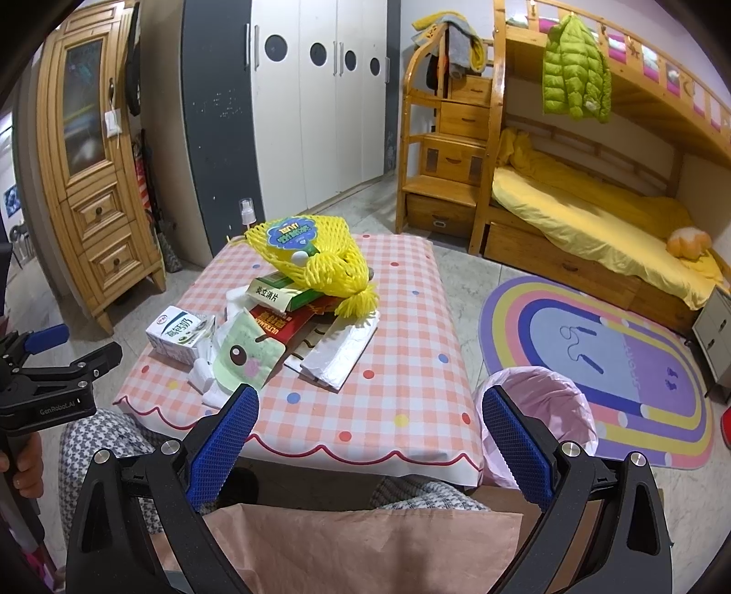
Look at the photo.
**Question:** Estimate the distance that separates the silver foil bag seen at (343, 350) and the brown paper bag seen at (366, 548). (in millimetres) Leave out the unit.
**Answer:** 220

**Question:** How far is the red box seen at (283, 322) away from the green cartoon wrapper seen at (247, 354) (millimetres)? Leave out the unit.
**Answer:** 61

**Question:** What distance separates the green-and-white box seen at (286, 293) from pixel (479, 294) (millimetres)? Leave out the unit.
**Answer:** 999

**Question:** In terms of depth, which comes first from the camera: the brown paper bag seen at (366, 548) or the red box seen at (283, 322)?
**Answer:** brown paper bag

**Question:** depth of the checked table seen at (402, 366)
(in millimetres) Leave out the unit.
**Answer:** 327

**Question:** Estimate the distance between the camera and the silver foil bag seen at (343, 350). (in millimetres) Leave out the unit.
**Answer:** 327

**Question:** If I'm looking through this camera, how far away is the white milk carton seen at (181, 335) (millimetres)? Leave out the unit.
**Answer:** 311

